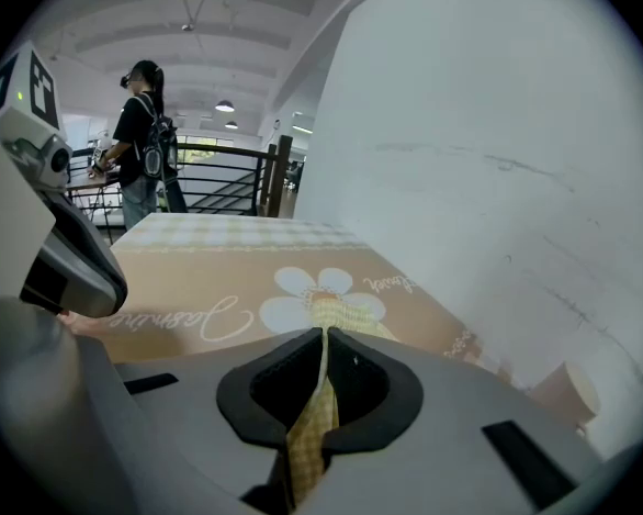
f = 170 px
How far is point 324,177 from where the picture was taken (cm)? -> About 71.4 cm.
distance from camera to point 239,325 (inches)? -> About 6.5 in.
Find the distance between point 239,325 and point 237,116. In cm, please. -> About 600.0 cm.
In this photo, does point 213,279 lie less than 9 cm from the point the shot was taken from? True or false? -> False.
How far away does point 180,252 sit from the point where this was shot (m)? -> About 0.240 m.
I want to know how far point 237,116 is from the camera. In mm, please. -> About 3677 mm.
